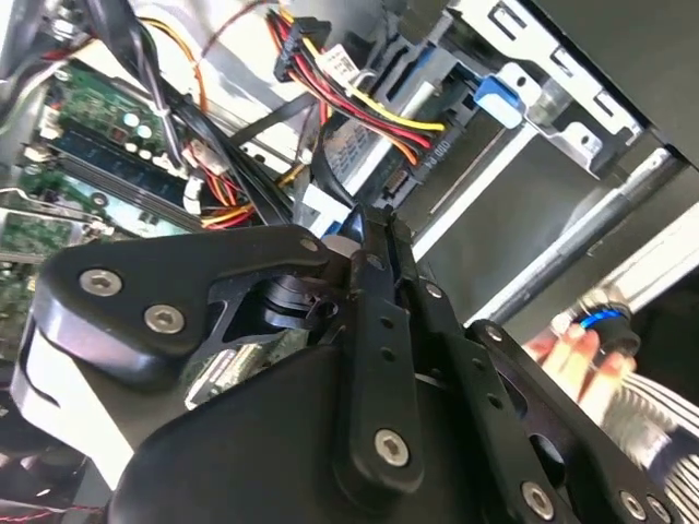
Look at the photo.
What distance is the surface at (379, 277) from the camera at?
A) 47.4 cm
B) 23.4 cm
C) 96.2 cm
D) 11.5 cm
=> D)
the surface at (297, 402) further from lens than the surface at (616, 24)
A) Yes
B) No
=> B)
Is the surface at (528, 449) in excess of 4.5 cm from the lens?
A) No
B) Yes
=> B)
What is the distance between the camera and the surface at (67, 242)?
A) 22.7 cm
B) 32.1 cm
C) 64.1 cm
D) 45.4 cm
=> B)
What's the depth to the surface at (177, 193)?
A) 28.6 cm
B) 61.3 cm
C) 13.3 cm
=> A)
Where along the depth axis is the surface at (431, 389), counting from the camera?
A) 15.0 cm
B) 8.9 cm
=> B)
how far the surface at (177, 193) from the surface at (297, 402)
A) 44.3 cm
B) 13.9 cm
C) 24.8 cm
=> C)
